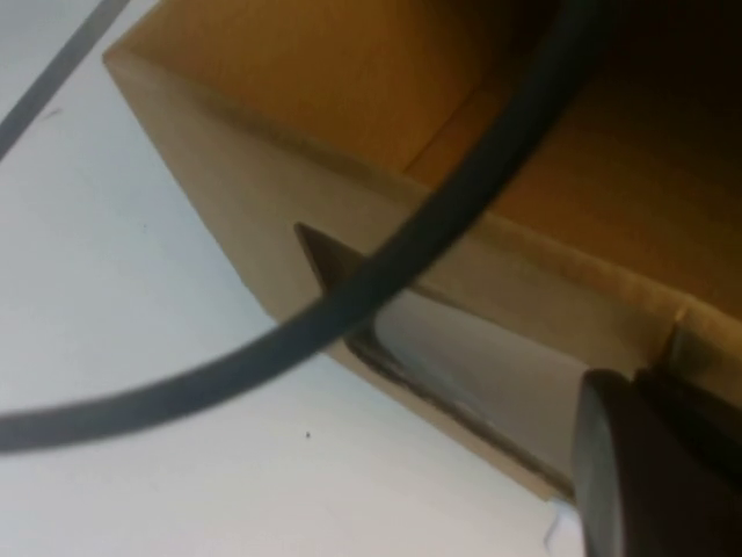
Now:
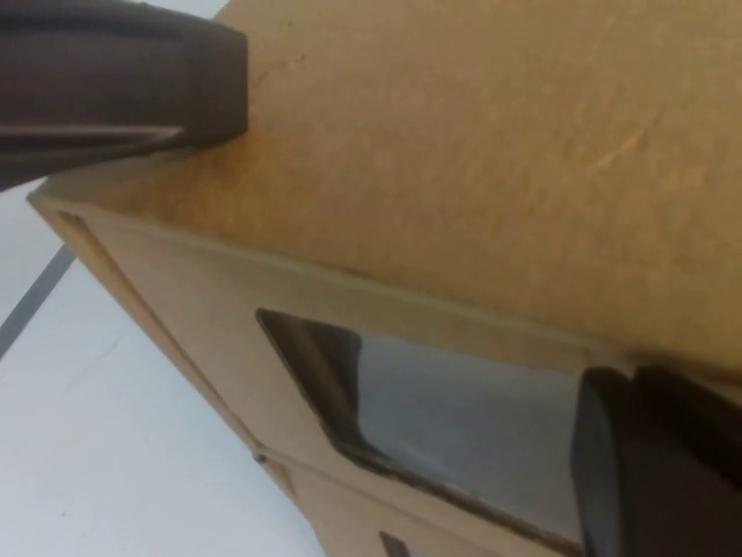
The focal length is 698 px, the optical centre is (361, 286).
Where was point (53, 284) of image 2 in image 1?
[115, 17]
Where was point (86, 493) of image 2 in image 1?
[158, 220]
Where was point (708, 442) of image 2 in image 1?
on the gripper
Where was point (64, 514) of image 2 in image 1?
[137, 235]
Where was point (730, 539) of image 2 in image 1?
on the gripper
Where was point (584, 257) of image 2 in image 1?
out of view
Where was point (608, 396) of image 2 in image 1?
on the gripper
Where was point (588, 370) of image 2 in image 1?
on the gripper
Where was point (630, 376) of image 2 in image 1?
on the gripper
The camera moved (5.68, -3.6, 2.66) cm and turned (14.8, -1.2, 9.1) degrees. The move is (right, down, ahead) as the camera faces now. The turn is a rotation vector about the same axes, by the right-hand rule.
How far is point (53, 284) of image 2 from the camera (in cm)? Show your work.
In image 1: (115, 17)
Lens distortion: small
Corrected for the turn = (115, 17) rotated by (-14.8, 1.2, -9.1) degrees = (121, 247)
Shift in x = 121 − 53 = 68 px
Pixels from centre = 121 − 361 = -240 px
Depth = (focal length × move right − pixels from centre × move ahead) ÷ shift = (698 × 5.68 − (-240) × 2.66) ÷ 68 = (3964.64 − (-638.4)) ÷ 68 = 4603.04 ÷ 68 = 67.7 cm
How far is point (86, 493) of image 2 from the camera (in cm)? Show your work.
In image 1: (158, 220)
Lens distortion: small
Corrected for the turn = (158, 220) rotated by (-14.8, 1.2, -9.1) degrees = (177, 433)
Shift in x = 177 − 86 = 91 px
Pixels from centre = 177 − 361 = -184 px
Depth = (focal length × move right − pixels from centre × move ahead) ÷ shift = (698 × 5.68 − (-184) × 2.66) ÷ 91 = (3964.64 − (-489.44)) ÷ 91 = 4454.08 ÷ 91 = 48.9 cm
